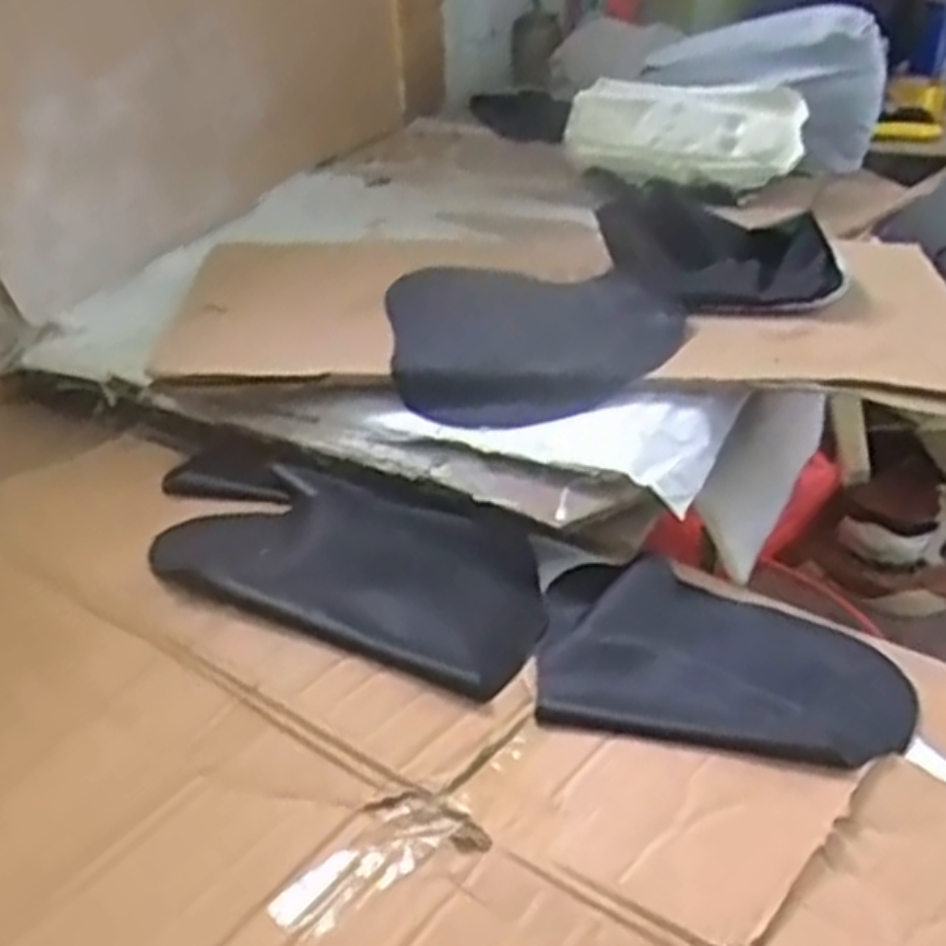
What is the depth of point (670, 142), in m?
1.463
